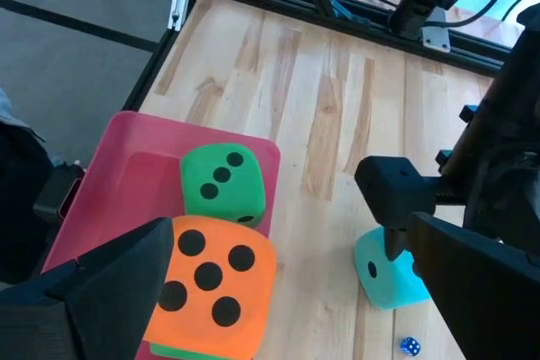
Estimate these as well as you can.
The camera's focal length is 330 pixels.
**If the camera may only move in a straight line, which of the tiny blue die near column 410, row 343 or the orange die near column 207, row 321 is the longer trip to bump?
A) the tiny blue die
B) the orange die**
A

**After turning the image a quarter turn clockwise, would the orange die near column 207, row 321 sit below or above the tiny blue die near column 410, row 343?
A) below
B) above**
B

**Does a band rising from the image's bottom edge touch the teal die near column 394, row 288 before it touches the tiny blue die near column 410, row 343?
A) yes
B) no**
B

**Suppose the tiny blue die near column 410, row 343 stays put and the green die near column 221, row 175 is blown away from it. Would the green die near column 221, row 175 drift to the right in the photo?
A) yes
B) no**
B

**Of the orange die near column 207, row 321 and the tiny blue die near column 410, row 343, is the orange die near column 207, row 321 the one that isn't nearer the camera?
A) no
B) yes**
A

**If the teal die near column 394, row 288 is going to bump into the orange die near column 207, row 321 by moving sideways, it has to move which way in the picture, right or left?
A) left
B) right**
A

